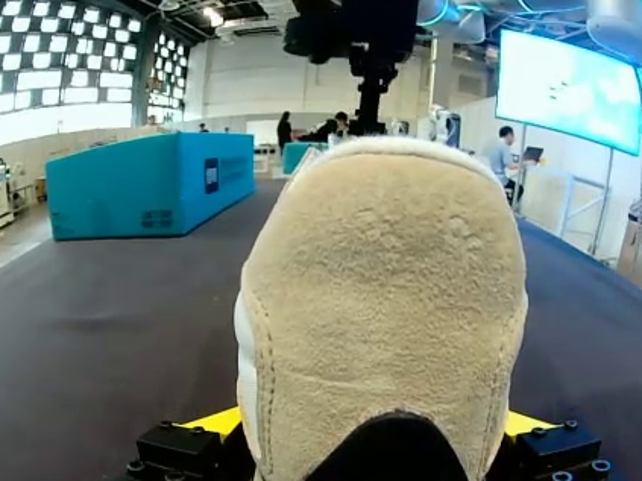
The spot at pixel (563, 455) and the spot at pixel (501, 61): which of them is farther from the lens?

The spot at pixel (501, 61)

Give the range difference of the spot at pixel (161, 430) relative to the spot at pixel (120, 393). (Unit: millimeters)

-66 millimetres

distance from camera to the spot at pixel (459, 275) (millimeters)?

63 millimetres

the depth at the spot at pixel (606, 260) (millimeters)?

2514 millimetres

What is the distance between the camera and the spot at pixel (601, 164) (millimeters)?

2210 millimetres

